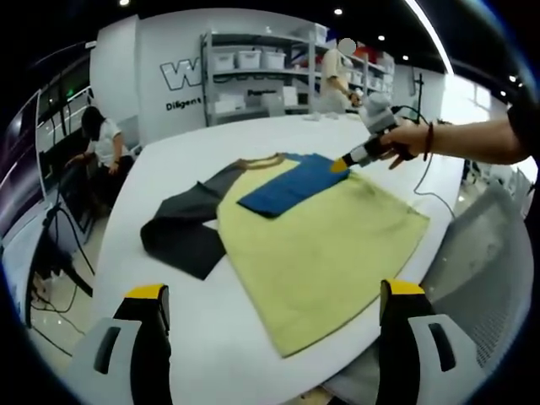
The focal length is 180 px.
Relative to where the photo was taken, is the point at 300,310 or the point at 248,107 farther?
the point at 248,107

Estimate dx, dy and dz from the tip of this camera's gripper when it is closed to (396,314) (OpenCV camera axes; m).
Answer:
(0.062, 0.004, -0.065)

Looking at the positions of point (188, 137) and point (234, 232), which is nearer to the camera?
point (234, 232)

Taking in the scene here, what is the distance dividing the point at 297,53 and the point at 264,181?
3413mm

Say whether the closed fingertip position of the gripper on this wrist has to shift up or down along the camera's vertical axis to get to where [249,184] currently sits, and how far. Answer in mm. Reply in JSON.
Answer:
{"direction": "up", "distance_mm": 91}

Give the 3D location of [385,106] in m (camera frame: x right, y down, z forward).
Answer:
(0.215, -0.185, 0.261)

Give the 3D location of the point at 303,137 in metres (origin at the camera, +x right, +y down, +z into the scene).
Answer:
(0.124, -0.270, 0.712)

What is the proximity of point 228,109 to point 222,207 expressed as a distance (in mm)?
2061

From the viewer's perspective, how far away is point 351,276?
0.20 m

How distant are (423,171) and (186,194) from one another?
0.75m

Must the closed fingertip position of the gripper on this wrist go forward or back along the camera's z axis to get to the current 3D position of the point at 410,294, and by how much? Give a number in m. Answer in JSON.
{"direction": "back", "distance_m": 0.062}

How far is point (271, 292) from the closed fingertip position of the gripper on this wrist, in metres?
0.09

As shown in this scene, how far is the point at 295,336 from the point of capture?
14.7cm

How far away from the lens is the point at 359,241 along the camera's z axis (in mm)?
251

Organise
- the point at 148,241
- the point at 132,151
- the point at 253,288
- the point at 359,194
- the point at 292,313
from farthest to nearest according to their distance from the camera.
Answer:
the point at 132,151
the point at 359,194
the point at 148,241
the point at 253,288
the point at 292,313

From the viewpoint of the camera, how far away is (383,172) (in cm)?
44.9

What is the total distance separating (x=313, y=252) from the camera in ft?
0.79

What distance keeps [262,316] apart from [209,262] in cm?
10.6

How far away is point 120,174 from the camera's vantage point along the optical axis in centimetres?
130.9

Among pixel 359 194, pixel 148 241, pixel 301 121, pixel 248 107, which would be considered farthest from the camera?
pixel 248 107

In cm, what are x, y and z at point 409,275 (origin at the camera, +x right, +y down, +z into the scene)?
(19.6, 10.5, 18.8)

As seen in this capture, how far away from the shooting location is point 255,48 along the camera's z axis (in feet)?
6.89

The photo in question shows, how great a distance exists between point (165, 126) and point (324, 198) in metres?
2.63

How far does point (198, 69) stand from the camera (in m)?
1.90

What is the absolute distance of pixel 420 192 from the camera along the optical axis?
1.182 feet

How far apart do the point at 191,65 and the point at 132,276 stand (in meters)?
2.79
